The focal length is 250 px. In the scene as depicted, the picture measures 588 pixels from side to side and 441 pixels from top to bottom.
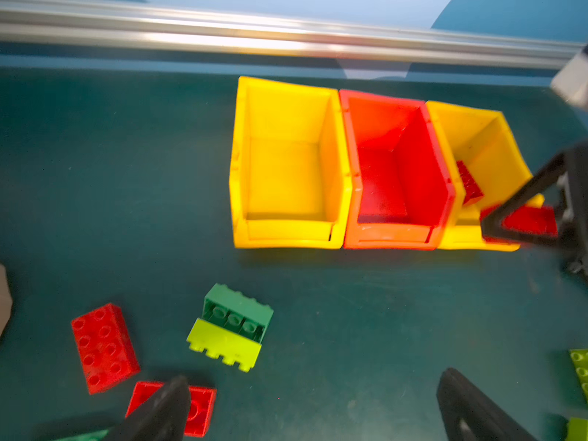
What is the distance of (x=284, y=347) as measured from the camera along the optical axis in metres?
0.251

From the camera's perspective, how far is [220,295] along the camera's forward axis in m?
0.237

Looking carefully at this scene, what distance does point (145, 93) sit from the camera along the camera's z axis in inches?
14.74

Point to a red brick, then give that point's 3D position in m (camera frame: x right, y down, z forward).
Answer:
[103,347], at (-0.167, 0.105, 0.224)

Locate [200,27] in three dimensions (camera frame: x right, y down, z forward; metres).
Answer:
(-0.113, -0.221, 0.325)

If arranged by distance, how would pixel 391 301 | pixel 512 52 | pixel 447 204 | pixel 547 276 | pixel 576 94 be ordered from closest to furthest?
pixel 576 94 → pixel 447 204 → pixel 391 301 → pixel 547 276 → pixel 512 52

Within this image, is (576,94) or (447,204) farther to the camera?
(447,204)

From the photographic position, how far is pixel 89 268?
266 millimetres

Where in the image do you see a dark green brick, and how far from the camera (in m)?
(237,309), 0.231 m

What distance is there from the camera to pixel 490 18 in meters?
0.406

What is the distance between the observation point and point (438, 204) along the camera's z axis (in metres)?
0.270

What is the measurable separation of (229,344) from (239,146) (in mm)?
176

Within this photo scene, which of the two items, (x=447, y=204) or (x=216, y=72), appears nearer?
(x=447, y=204)

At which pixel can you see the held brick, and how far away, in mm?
(531,221), 186 mm

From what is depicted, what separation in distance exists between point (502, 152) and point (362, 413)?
13.68 inches

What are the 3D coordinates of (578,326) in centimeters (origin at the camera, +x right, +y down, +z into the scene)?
(38.3, 13.2, 29.7)

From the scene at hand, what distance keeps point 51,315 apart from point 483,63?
671 mm

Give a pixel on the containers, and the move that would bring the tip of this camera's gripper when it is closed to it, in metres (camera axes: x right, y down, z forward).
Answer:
[389,238], offset (0.104, -0.036, 0.182)

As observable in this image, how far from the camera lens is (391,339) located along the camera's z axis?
0.870 feet

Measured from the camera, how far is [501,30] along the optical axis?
0.424m

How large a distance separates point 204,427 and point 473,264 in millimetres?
356
